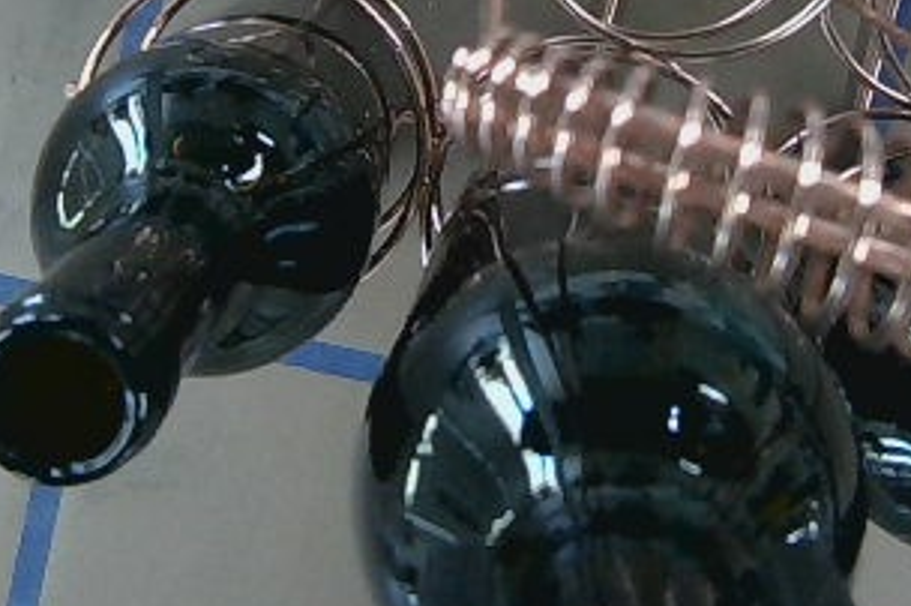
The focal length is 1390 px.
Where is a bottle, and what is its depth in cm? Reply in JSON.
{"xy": [205, 190], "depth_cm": 25.8}
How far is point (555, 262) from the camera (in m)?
0.20
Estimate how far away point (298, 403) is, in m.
0.45
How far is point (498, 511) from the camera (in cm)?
17.3
